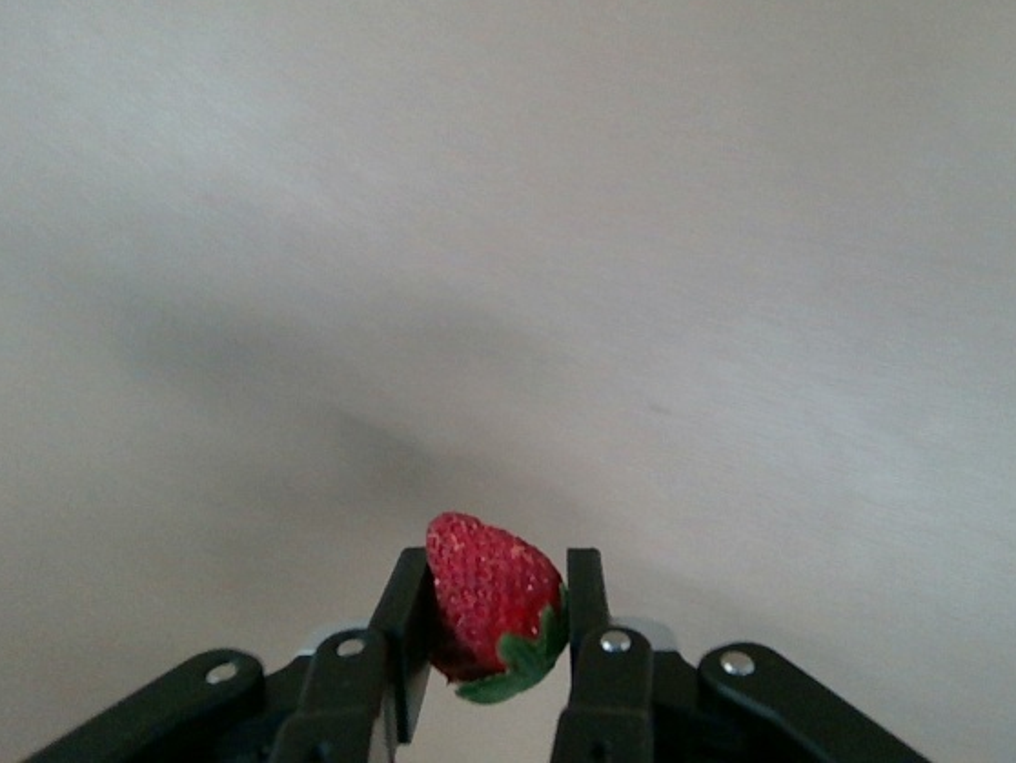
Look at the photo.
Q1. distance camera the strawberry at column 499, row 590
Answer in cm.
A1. 13.5 cm

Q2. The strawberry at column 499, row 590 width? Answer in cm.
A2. 2.6 cm

